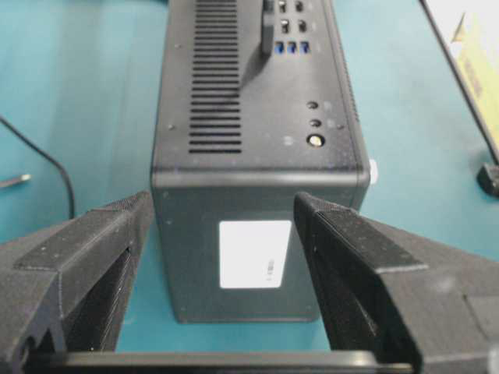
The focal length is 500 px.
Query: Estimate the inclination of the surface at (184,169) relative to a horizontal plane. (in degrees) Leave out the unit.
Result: 21
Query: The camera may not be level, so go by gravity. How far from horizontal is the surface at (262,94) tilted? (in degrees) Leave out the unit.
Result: 1
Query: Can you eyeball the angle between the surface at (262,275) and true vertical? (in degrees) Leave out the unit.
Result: 1
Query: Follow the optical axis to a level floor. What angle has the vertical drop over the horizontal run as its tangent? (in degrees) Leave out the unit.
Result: 52
